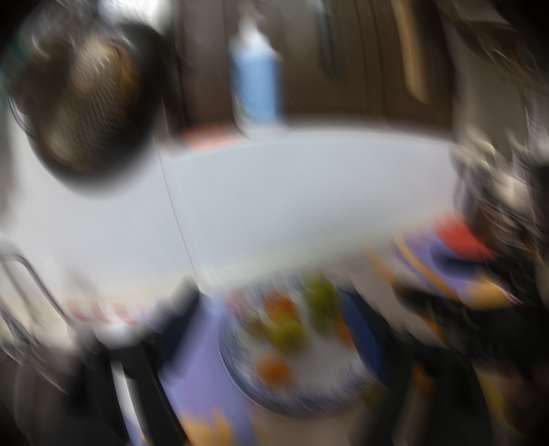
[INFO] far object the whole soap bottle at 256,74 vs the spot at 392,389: The whole soap bottle at 256,74
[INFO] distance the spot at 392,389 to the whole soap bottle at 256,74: 29.9 cm
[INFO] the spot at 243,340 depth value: 26.0 cm
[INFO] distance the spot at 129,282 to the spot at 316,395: 32.3 cm
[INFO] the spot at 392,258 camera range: 37.6 cm
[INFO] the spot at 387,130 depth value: 31.3 cm
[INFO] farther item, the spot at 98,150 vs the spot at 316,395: The spot at 316,395
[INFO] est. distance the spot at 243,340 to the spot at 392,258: 32.0 cm
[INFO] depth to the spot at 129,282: 28.8 cm
